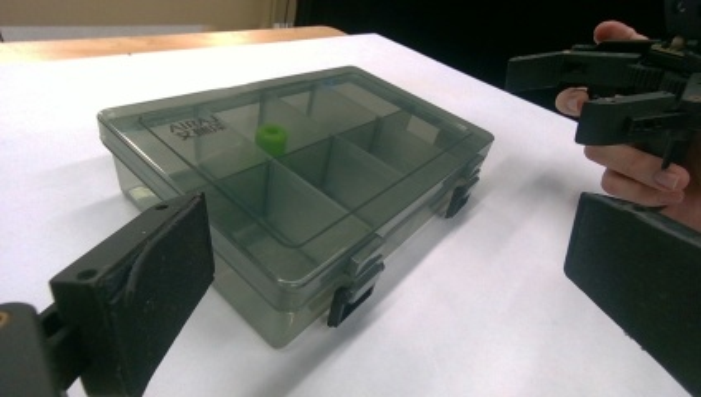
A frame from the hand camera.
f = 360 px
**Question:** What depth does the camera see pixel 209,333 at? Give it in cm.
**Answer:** about 14.5 cm

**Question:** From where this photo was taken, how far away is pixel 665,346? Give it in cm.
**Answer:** about 7.1 cm

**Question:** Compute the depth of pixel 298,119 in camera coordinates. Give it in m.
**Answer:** about 0.218 m

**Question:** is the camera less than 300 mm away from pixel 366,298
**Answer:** yes

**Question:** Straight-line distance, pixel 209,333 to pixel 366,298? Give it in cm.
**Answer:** about 6.9 cm

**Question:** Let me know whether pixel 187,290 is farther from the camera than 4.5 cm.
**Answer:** yes

